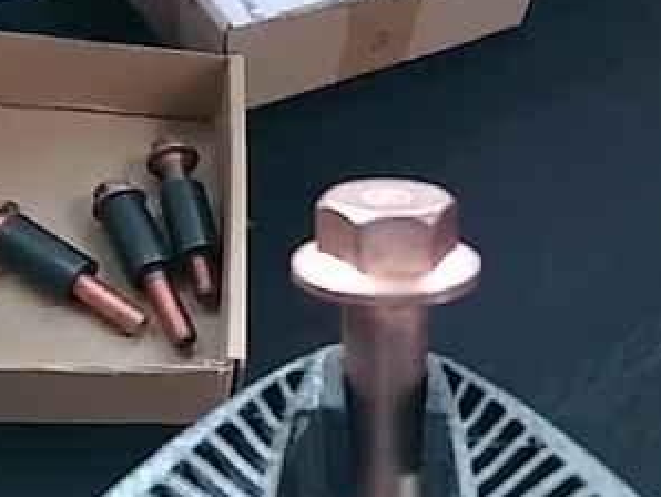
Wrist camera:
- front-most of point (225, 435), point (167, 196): point (225, 435)
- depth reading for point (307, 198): 45 cm
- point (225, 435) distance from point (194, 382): 23 cm
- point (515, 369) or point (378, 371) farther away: point (515, 369)
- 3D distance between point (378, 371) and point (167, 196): 30 cm
